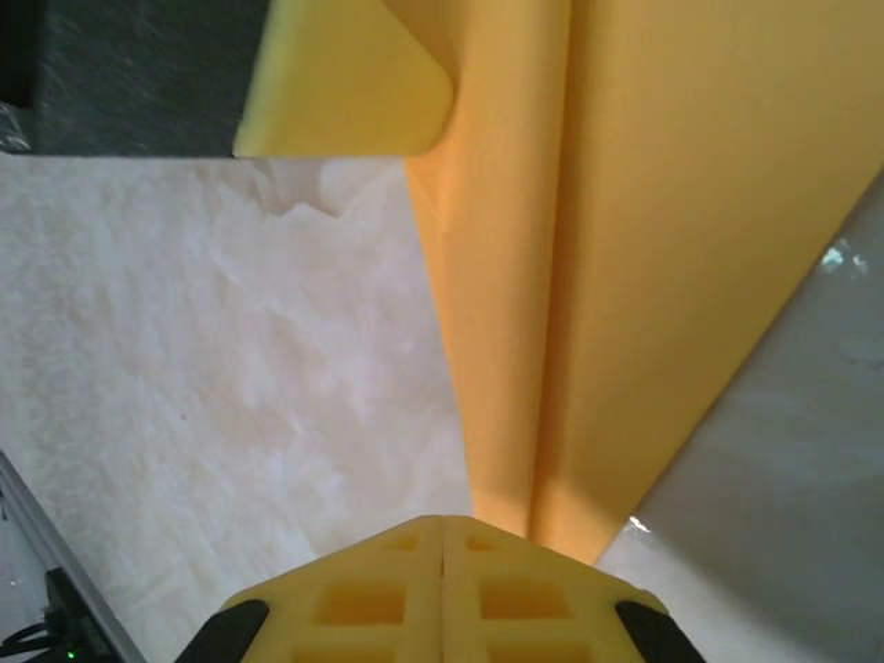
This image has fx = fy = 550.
Q1. Say how far the tool tip is from the thin orange-yellow paper sheet at (645, 166). Report lengths in centimeters. Round it.
A1. roughly 7 centimeters

